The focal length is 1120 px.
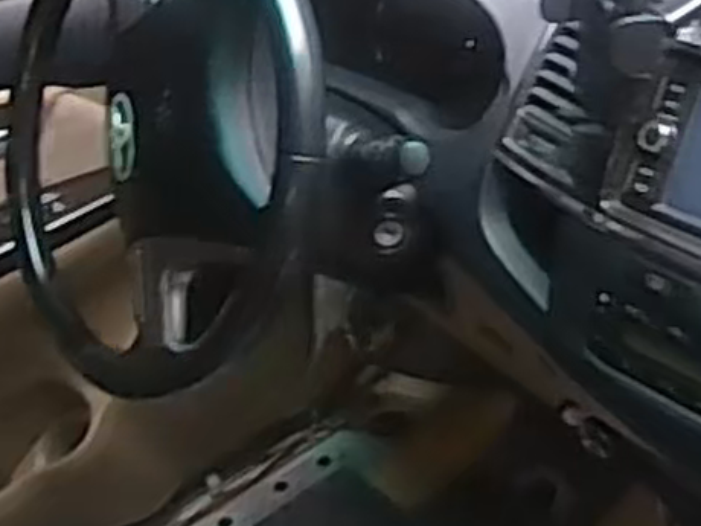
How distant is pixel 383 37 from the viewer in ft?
3.297

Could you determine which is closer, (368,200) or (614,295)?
(614,295)

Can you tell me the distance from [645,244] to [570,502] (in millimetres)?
683

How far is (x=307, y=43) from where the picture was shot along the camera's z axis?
0.698 m

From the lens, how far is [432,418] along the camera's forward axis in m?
1.493

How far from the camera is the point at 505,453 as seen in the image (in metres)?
1.389

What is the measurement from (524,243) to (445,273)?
112 mm

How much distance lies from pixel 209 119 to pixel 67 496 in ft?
2.189

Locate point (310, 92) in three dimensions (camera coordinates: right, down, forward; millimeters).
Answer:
(-24, -105, 690)

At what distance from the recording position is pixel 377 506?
1.373 metres

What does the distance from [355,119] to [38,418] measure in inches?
26.13

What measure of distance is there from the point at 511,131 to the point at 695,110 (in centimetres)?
14.5

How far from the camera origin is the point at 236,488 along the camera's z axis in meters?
1.442

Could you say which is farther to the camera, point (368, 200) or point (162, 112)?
point (368, 200)

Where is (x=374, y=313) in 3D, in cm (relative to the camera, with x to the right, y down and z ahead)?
(3.1, 6.5, 144.5)

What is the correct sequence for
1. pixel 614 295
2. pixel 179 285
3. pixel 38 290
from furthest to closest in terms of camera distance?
pixel 38 290
pixel 179 285
pixel 614 295

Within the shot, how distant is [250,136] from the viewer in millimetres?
757

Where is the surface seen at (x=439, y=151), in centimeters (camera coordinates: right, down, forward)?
(6.9, -8.5, 85.5)

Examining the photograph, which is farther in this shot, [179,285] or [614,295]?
[179,285]

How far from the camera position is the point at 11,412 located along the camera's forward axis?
4.288 feet

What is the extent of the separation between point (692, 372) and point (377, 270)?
289 millimetres

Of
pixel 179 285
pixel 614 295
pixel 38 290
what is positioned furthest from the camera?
pixel 38 290

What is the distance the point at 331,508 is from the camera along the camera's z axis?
1382 millimetres
